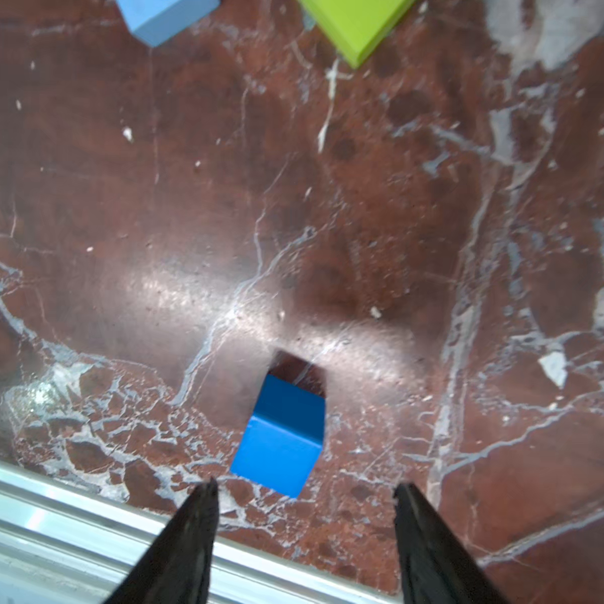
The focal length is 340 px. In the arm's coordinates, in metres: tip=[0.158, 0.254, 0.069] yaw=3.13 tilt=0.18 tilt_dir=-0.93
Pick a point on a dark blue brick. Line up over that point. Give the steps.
Dark blue brick: at (282, 439)
Spot straight below the gripper: (323, 376)
Error right in the picture ≈ -0.013 m
Error up in the picture ≈ -0.009 m
Picture right, in the arm's axes = (cos(yaw), sin(yaw)) = (cos(3.13), sin(3.13)) = (-1.000, 0.012)
Picture up, in the arm's axes = (-sin(yaw), cos(yaw)) = (-0.012, -1.000)
Move = error right * picture right + error up * picture up = -0.013 * (-1.000, 0.012) + (-0.009) * (-0.012, -1.000) = (0.013, 0.009) m
New position = tip + move = (0.158, 0.254) + (0.013, 0.009) = (0.171, 0.263) m
Length of the move = sqrt(0.013^2 + 0.009^2) = 0.016 m
Lined up before moving (within 0.02 m)? 0.016 < 0.02, so yes
